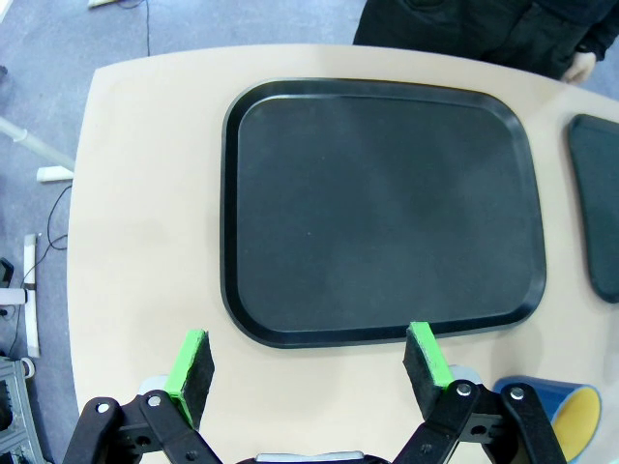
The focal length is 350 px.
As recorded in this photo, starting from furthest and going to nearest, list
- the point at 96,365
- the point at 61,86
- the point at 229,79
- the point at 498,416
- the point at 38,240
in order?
1. the point at 61,86
2. the point at 38,240
3. the point at 229,79
4. the point at 96,365
5. the point at 498,416

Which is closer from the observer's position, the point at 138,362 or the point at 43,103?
the point at 138,362

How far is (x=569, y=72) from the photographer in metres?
0.39

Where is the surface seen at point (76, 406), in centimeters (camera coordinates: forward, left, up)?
(109.0, 94.7, -68.7)

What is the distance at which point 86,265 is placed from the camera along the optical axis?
0.32 metres

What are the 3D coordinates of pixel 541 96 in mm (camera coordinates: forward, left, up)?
(381, -321, 197)

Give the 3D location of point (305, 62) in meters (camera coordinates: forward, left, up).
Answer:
(0.361, 0.004, 0.198)

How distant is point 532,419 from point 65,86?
6.156 ft

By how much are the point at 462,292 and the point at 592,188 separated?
26.4 cm

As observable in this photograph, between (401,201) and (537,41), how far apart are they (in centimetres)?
31.5

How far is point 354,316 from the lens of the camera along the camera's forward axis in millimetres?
323

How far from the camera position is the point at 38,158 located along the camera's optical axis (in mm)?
1212

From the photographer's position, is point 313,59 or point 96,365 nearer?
point 96,365

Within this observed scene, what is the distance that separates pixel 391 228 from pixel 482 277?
114 millimetres

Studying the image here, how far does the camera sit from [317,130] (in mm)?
346

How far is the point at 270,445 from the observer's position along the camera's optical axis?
30.4 centimetres

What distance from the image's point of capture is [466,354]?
0.33 m

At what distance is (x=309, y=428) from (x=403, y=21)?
0.54m

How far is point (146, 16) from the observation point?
1.34m

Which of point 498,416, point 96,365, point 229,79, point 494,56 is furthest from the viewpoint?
point 494,56

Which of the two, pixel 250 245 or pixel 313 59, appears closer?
pixel 250 245

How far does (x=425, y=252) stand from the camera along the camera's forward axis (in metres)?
0.34

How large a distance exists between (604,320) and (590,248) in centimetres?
10.5
